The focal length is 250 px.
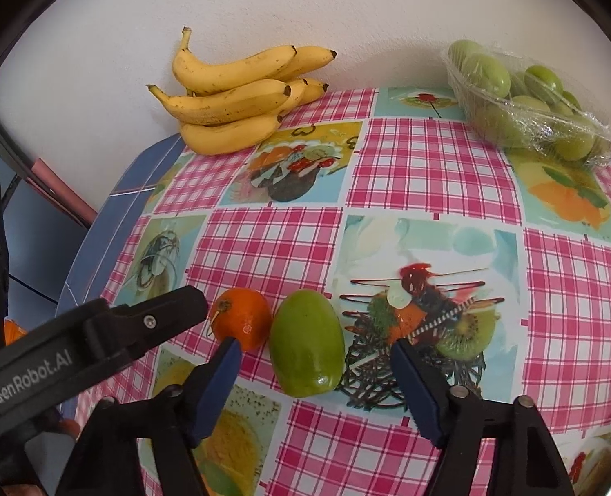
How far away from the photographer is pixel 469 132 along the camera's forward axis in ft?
0.578

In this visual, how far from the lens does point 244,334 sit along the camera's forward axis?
0.405 ft

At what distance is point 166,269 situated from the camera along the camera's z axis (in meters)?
0.215

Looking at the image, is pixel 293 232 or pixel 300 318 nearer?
pixel 300 318

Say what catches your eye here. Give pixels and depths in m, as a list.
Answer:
- checked tablecloth [431,181]: 0.159 m
- orange [242,318]: 0.125 m
- green fruit [308,343]: 0.107 m

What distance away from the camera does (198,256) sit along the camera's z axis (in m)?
0.205

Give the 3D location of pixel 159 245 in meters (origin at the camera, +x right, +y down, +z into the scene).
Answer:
(-0.158, -0.006, 0.238)

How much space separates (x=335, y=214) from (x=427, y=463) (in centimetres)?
16.4

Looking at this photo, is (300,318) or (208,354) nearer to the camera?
(300,318)

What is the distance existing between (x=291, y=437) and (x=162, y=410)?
8.4cm

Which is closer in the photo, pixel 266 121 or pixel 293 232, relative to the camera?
pixel 293 232

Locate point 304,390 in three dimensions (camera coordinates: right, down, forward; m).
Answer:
(-0.001, 0.065, 0.102)

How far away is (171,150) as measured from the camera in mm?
394

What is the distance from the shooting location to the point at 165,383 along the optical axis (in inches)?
6.02

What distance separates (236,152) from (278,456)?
0.297m

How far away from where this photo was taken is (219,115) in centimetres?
24.5

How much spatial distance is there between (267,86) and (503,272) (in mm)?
246

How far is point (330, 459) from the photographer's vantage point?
0.096 metres
